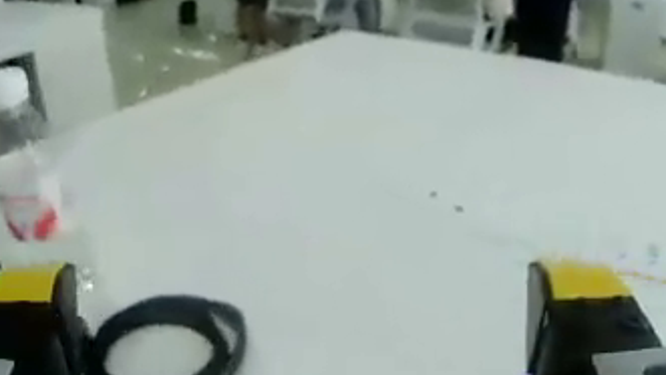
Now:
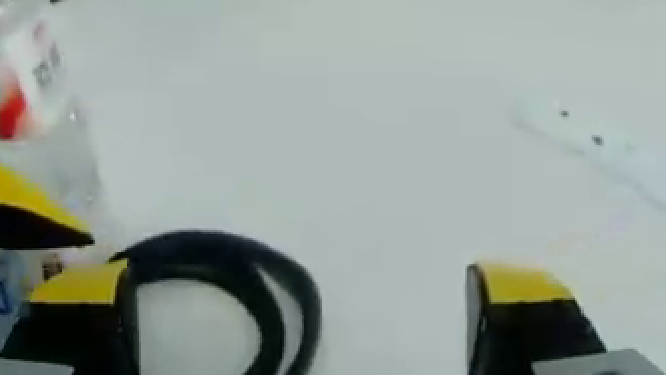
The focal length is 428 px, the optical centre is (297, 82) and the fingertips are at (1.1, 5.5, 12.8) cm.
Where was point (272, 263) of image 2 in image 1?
[219, 309]
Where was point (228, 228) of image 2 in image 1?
[190, 292]
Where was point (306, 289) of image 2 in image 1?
[238, 321]
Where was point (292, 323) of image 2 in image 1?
[232, 343]
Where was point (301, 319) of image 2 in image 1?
[236, 340]
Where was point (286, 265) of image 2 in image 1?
[227, 309]
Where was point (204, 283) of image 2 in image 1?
[173, 326]
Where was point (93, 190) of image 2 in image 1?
[94, 280]
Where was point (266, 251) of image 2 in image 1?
[215, 302]
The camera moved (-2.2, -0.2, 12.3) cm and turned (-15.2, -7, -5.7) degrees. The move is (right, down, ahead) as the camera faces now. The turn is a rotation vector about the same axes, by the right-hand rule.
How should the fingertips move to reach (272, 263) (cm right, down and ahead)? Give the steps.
In image 1: (219, 309)
Lens distortion: too large to triangulate
Depth: about 17.4 cm
Right of the camera: about -1.1 cm
Down from the camera: about 7.8 cm
From the fingertips = (right, down, depth) - fingertips = (-1.1, 7.8, 17.4) - (1.1, 5.5, 12.8) = (-2.2, 2.3, 4.6) cm
Would closing now pinch that exact spot? no
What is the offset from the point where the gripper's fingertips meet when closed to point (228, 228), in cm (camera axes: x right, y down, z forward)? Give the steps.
In image 1: (190, 292)
Lens distortion: too large to triangulate
Depth: about 20.0 cm
Right of the camera: about -3.4 cm
Down from the camera: about 7.2 cm
From the fingertips = (right, down, depth) - fingertips = (-3.4, 7.2, 20.0) - (1.1, 5.5, 12.8) = (-4.5, 1.7, 7.2) cm
Would closing now pinch that exact spot? no
